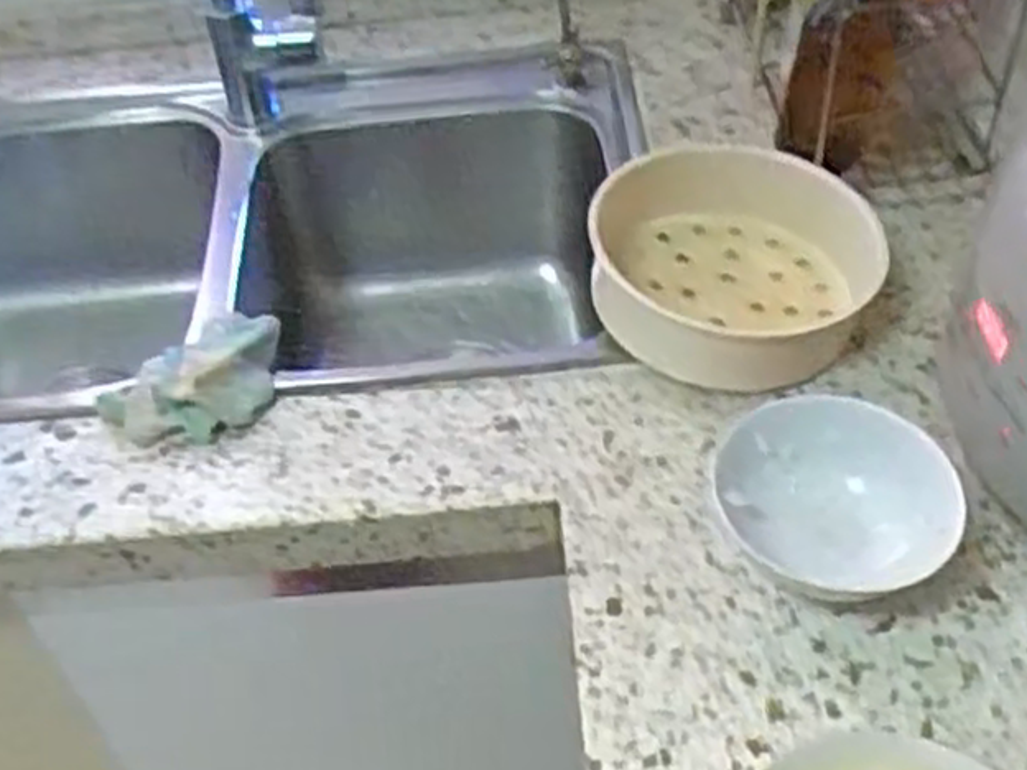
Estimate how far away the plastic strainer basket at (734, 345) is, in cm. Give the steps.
Edges: (591, 267), (889, 267)
Real size ~ 20.3 cm
Size in the image = 889 - 591 = 298 px
Focal length ~ 1220 px
Distance from the camera = focal length * real size / size in the image = 1220 * 20.3 / 298 = 83.1 cm
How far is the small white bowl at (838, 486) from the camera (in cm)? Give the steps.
Edges: (711, 499), (966, 499)
Real size ~ 14.3 cm
Size in the image = 966 - 711 = 255 px
Distance from the camera = focal length * real size / size in the image = 1220 * 14.3 / 255 = 68.4 cm
